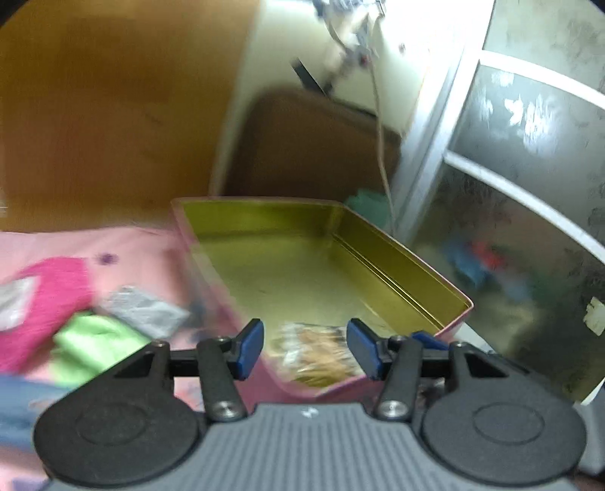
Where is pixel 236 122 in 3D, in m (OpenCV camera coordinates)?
(-0.106, -0.201, 0.385)

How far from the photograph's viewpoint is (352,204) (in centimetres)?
57.4

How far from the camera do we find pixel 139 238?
377 millimetres

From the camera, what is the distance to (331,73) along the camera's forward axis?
389mm

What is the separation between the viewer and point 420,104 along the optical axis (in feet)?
1.75

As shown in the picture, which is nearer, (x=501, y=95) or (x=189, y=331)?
(x=189, y=331)

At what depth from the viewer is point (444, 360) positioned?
8.1 cm

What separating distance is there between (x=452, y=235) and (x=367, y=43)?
421 millimetres

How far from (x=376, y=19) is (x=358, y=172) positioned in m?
0.33

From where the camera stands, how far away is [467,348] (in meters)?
0.08

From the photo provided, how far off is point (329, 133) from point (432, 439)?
487 millimetres

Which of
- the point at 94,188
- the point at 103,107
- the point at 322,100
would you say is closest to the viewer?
the point at 103,107

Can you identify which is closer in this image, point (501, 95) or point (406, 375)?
point (406, 375)

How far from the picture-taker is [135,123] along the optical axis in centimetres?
30.3

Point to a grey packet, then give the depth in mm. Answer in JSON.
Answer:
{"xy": [145, 313], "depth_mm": 251}

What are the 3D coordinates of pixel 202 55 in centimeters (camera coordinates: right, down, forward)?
(-14.3, -27.3, 29.5)

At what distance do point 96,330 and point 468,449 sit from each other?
0.881ft

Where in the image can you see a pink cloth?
(56, 286)

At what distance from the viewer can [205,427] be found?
0.172 ft

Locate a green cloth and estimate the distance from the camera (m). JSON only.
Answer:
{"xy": [90, 342], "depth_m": 0.182}
